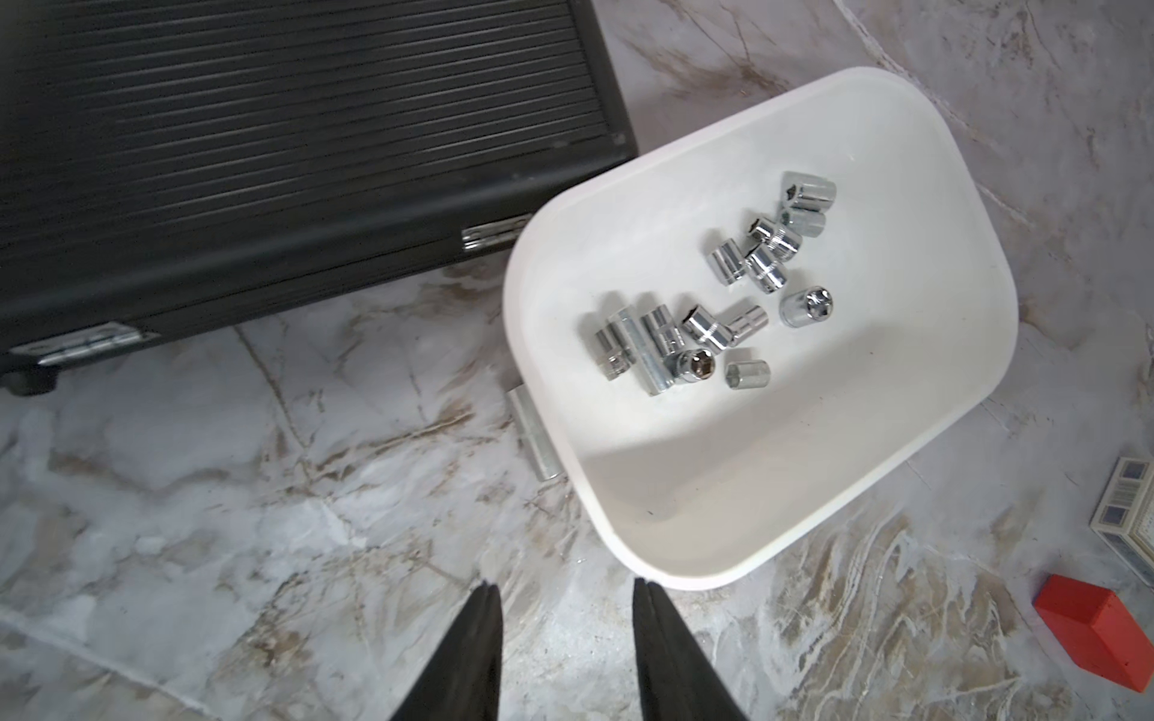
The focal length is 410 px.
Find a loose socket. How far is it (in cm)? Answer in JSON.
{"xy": [531, 432], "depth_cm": 20.4}
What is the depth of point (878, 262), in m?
0.253
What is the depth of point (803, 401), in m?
0.246
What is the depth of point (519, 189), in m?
0.164
